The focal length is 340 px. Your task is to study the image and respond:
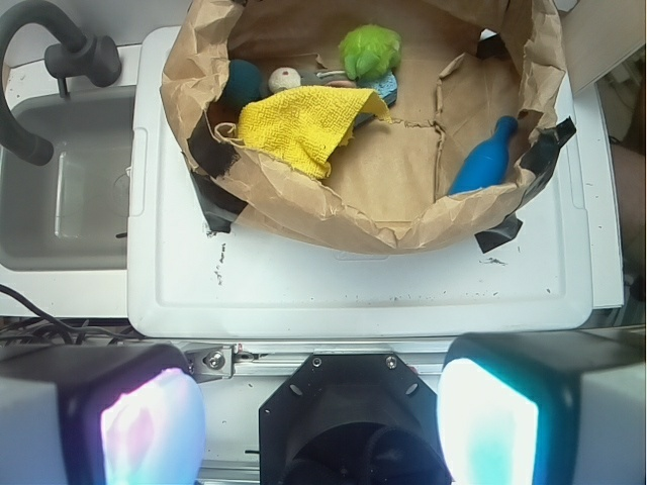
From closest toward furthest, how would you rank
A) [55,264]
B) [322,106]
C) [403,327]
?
[322,106], [403,327], [55,264]

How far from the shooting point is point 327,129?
24.2 centimetres

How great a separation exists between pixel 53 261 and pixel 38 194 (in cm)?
8.5

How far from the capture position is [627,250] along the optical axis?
428 millimetres

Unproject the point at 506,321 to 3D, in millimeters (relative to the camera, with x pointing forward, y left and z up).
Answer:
(277, -170, -64)

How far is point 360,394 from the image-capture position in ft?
0.792

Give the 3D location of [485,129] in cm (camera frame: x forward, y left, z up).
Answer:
(29.1, -16.0, 10.5)

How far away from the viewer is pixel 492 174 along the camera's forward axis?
254 millimetres

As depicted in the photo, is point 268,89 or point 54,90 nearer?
point 268,89

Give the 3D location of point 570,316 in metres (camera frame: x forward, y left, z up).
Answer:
(0.277, -0.231, -0.061)

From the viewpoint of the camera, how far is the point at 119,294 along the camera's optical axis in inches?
12.04

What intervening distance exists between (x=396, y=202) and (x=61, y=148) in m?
0.379

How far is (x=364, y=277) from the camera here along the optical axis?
0.284 metres

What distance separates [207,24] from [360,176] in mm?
160

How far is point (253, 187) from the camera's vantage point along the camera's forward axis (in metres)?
0.175

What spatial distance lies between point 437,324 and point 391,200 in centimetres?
11.2

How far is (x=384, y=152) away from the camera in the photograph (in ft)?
0.949

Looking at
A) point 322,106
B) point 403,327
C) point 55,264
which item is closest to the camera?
point 322,106

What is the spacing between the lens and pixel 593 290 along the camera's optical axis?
28.0cm

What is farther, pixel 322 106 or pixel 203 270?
pixel 203 270

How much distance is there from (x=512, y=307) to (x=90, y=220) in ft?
1.409

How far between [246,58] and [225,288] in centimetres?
21.1
